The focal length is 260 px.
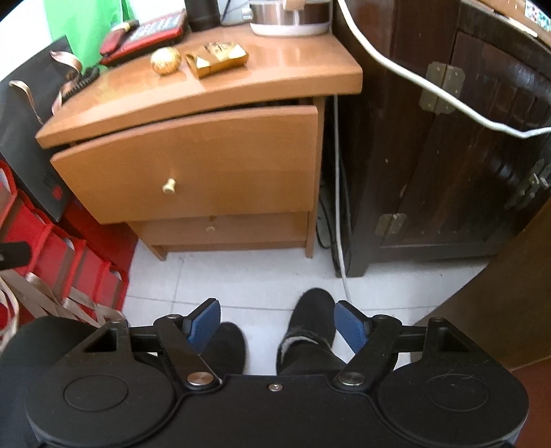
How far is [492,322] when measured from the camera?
23.2 centimetres

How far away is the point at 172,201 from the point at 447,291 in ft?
2.114

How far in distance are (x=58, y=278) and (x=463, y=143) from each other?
28.27 inches

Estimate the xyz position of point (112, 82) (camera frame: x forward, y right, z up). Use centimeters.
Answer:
(28.1, -25.9, 24.7)

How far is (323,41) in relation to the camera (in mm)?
280

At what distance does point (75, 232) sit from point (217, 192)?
37.5 centimetres

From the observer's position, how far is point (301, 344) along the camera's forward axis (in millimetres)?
405

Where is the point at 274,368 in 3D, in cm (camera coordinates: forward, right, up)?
(50.2, -0.9, -27.0)

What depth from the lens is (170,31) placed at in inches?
12.35

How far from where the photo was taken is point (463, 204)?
0.354m

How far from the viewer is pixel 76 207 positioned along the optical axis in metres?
0.419

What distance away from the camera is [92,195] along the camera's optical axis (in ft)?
1.025

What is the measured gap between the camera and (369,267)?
59.8 cm

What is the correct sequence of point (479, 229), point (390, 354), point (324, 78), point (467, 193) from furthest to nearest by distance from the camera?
point (479, 229) → point (467, 193) → point (324, 78) → point (390, 354)

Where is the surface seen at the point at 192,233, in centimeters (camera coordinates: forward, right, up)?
(51.4, -17.8, 1.5)

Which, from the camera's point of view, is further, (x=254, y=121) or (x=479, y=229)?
(x=479, y=229)

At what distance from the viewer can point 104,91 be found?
0.865 ft

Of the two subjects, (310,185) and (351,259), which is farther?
(351,259)

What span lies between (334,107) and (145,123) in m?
0.314

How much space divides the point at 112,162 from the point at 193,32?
378 mm

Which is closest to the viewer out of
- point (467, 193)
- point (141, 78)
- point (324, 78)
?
point (324, 78)

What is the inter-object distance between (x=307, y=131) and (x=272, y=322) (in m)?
0.426

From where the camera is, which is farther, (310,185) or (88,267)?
(88,267)
